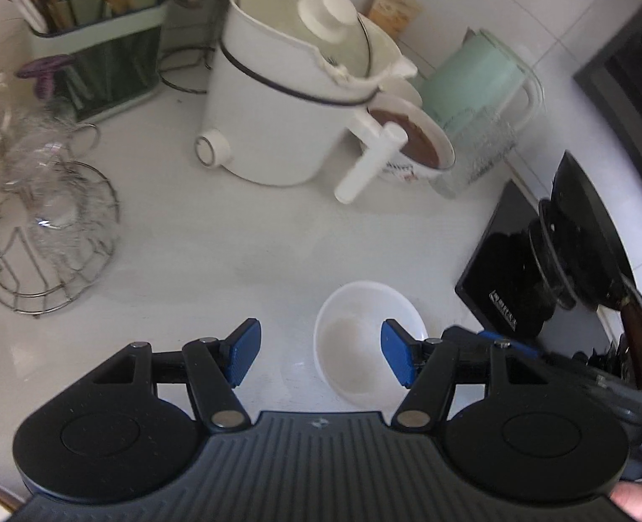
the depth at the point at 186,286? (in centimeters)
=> Approx. 25.7 cm
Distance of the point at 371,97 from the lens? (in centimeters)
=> Approx. 26.9 cm
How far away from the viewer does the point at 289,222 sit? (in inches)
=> Approx. 13.1 in
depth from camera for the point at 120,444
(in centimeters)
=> Approx. 4.5 cm
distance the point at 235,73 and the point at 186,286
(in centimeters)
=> Approx. 18.7 cm
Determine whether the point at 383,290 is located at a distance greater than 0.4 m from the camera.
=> No
